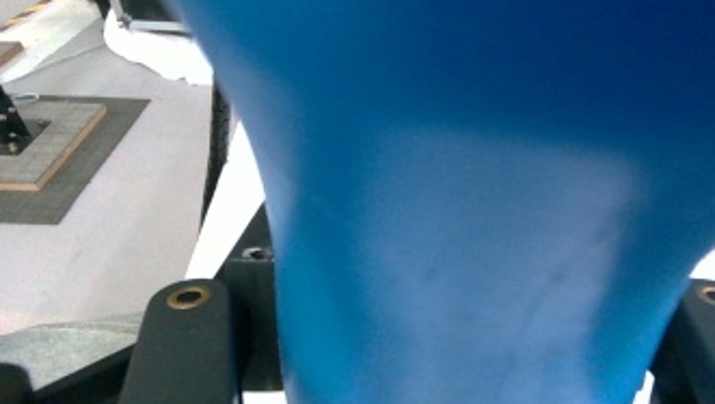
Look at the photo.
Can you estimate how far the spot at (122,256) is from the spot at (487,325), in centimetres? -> 123.6
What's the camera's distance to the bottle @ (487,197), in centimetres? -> 4.9
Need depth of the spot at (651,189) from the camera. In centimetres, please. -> 4.6
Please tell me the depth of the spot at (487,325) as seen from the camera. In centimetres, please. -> 6.0
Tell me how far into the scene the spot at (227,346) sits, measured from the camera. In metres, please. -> 0.067
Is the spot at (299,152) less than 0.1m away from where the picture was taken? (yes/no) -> yes
